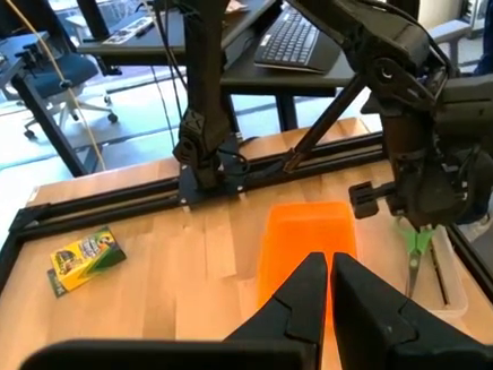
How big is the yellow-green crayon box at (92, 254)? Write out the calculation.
Actual size: about 12.6 cm
Edge pixels: (49, 278), (117, 241)
Apparent size = sqrt((117 - 49)^2 + (278 - 241)^2) = 77 px
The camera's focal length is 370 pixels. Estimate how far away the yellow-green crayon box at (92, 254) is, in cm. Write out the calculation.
Depth = focal length * actual size / apparent size = 370 * 12.6 / 77 = 60.5 cm
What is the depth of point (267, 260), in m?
0.533
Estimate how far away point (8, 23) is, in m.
2.165
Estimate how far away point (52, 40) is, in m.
2.398
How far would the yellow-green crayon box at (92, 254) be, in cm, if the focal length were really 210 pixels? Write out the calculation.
Depth = focal length * actual size / apparent size = 210 * 12.6 / 77 = 34.4 cm
